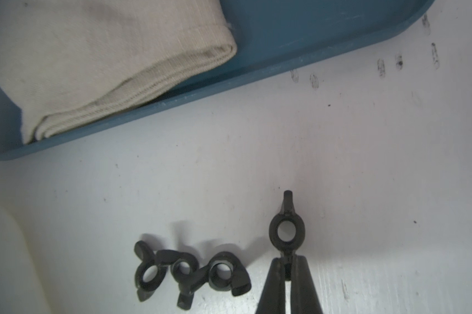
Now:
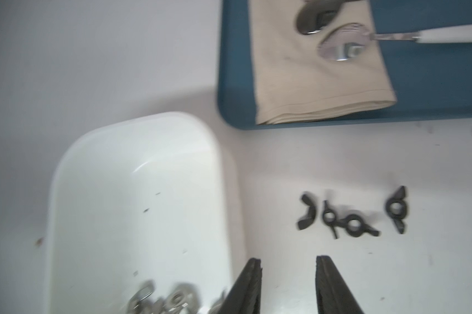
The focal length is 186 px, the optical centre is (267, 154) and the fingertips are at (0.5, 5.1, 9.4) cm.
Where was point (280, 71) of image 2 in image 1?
[21, 33]
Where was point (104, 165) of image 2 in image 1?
out of view
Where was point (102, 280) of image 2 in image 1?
out of view
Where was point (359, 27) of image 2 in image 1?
out of view
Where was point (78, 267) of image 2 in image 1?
out of view
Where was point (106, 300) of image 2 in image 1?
out of view
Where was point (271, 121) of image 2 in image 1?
[39, 133]
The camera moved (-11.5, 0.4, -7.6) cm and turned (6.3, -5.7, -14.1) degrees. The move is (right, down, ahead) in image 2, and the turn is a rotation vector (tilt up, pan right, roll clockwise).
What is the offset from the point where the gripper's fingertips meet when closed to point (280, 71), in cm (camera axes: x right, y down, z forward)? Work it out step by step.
In image 1: (21, 33)
Lens distortion: small
With the camera's turn undone = (21, 33) rotated by (-6.3, 5.7, 14.1) degrees = (107, 27)
Parallax in x = 107 - 280 = -173 px
Pixels from centre = 107 - 267 = -160 px
Depth = (focal length * move right - pixels from centre * move ahead) / parallax = (186 * (-11.5) - (-160) * (-7.6)) / (-173) = (-2139 - 1216) / (-173) = -3355 / (-173) = 19.4 cm
Right of the camera ~ 1.4 cm
Down from the camera ~ -8.1 cm
From the fingertips = (right, down, depth) - fingertips = (1.4, -8.1, 19.4) - (0.5, 5.1, 9.4) = (0.9, -13.2, 10.0) cm
Would the fingertips close on that exact spot? no
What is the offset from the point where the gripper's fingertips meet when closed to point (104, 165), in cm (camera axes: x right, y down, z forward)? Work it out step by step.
In image 1: out of view, so can't triangulate
Estimated depth ~ 19.9 cm
Right of the camera ~ -17.5 cm
Down from the camera ~ 1.0 cm
From the fingertips = (right, down, depth) - fingertips = (-17.5, 1.0, 19.9) - (0.5, 5.1, 9.4) = (-18.0, -4.1, 10.5) cm
Would the fingertips close on that exact spot? no
